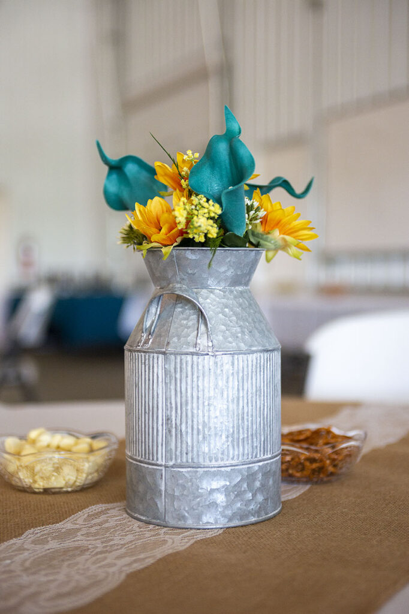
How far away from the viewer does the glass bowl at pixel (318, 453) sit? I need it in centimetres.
Approximately 106.0 centimetres.
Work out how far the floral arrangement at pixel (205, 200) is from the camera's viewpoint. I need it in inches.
Approximately 35.6 inches.
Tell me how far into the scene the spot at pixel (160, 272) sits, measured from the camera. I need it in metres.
Approximately 0.953 metres.
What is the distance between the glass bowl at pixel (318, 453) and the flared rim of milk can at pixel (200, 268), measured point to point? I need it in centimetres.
Approximately 27.0 centimetres.
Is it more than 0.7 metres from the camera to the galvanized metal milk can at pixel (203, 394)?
Yep.
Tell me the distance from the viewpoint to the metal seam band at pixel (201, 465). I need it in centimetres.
Approximately 91.1 centimetres.
